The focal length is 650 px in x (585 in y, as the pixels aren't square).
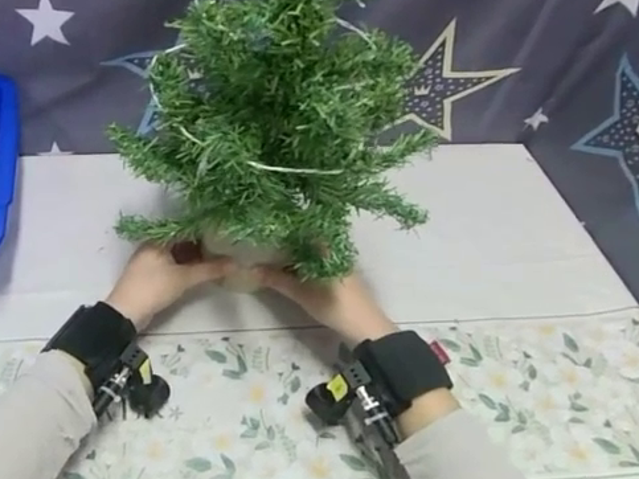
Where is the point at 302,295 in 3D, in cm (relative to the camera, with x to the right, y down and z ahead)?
(-1.6, 5.3, 58.1)

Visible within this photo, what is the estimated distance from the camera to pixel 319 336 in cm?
63.5

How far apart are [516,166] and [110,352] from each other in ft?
1.86

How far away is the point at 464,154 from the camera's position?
2.802ft

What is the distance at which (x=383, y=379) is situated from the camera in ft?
1.72

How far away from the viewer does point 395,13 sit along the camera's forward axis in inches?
24.40

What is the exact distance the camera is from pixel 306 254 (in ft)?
1.75

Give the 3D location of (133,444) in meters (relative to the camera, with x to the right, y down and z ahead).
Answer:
(-0.152, 0.185, 0.534)

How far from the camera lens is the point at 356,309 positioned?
55.5cm

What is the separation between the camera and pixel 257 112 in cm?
49.0

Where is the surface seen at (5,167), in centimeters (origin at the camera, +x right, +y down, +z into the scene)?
(-29.1, -7.2, 56.1)

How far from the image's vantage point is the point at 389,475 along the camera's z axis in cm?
57.2

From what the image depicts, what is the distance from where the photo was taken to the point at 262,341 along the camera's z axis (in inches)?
24.48

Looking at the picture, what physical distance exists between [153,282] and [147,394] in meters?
0.10
